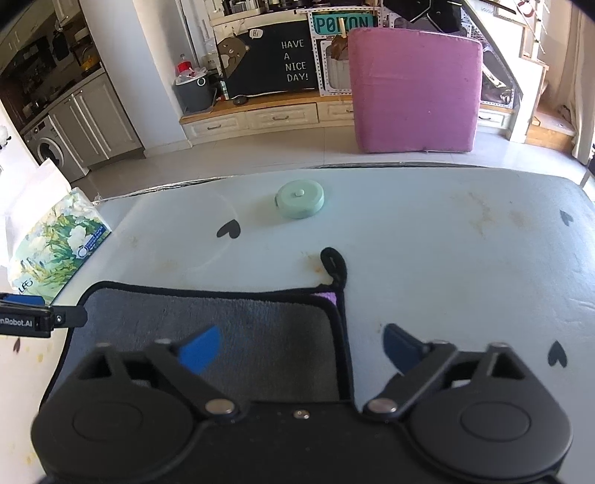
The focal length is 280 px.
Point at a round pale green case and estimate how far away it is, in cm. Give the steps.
Position in the image: (301, 198)
Edges: (275, 203), (323, 195)
Size in the image = √((323 - 275)² + (203 - 195)²) = 49 px
True size ≈ 5.2 cm
Depth = focal length × true size / size in the image = 280 × 5.2 / 49 = 29.7 cm
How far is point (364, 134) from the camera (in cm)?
142.7
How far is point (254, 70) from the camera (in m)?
1.46
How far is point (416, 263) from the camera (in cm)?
23.5
